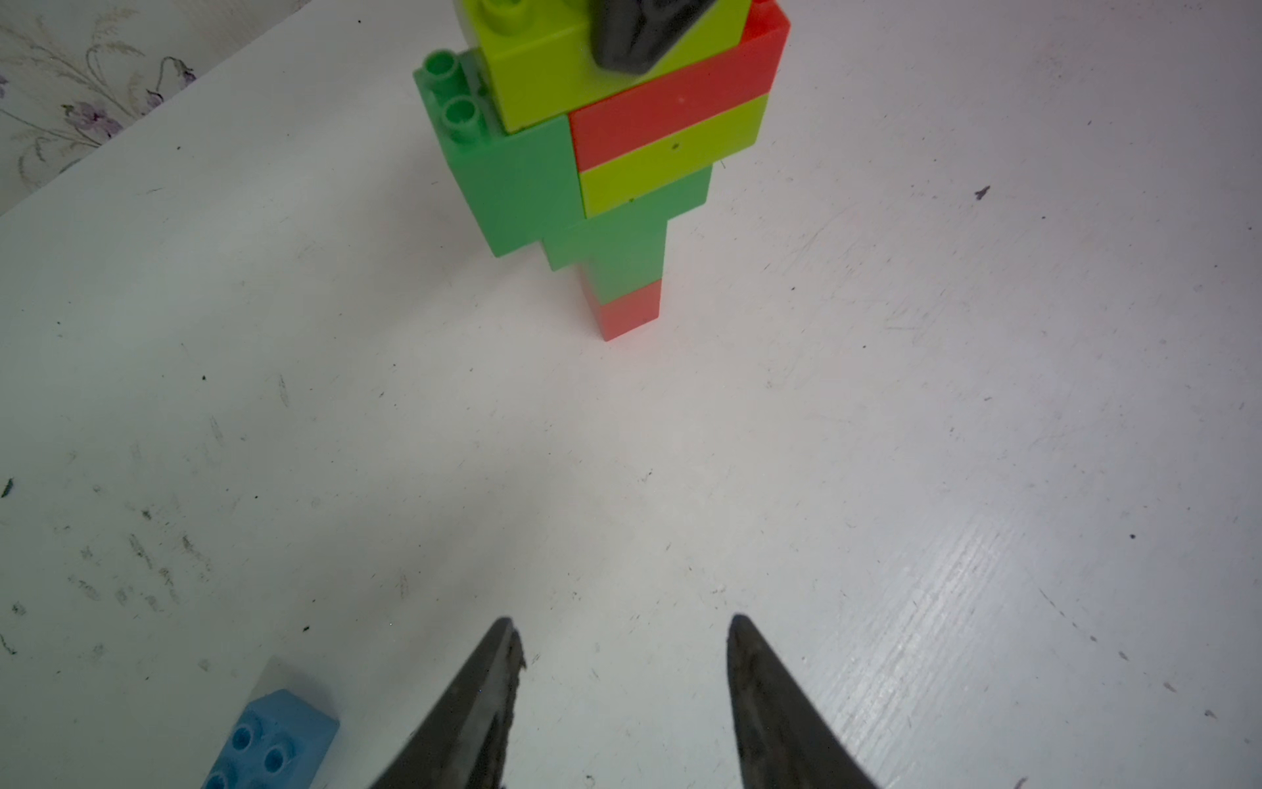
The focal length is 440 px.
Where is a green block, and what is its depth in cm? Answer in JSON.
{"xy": [514, 173], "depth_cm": 10.2}
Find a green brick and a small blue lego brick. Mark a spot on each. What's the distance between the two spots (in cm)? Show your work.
Green brick: at (641, 171), depth: about 11.8 cm
Small blue lego brick: at (282, 732), depth: about 17.4 cm
Gap in the image plane: about 22.9 cm
Depth gap = 17.4 - 11.8 = 5.6 cm
Total distance = sqrt(gap in the image plane^2 + depth gap^2) = sqrt(22.9^2 + 5.6^2) = 23.6 cm
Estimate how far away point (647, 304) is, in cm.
21.4
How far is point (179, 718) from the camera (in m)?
0.19
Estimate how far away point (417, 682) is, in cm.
19.4
